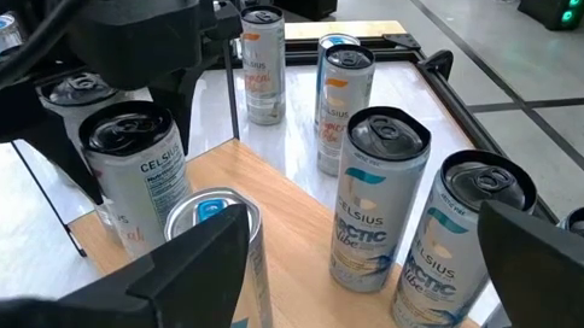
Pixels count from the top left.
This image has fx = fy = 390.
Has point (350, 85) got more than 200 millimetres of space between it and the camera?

yes

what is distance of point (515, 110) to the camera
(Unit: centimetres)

Roughly 210.1 centimetres.

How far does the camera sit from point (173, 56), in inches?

Its depth is about 6.9 inches.

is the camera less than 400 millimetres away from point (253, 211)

yes

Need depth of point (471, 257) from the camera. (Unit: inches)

Approximately 8.5 inches.

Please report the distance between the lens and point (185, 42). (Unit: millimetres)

174 millimetres from the camera.

